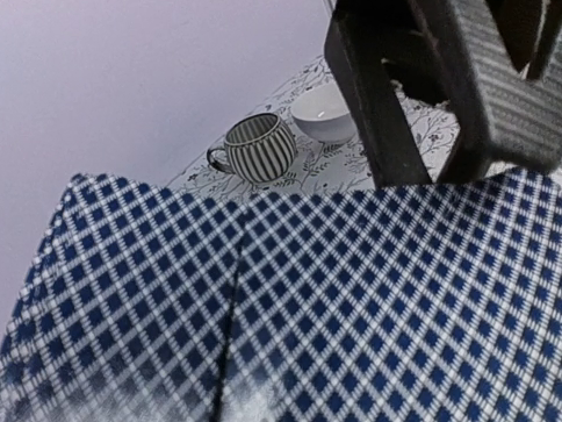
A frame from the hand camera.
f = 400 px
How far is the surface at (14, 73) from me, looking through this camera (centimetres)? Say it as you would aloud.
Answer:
forty-four centimetres
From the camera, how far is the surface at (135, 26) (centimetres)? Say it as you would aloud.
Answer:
fifty-five centimetres
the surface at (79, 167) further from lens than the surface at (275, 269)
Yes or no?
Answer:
yes
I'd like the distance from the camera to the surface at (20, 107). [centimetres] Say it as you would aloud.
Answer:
forty-six centimetres
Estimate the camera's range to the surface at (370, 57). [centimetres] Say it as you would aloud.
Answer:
eleven centimetres
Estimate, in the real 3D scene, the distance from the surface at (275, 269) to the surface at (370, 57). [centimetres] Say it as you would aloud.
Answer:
eight centimetres
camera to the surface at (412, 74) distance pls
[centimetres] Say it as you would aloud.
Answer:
eleven centimetres
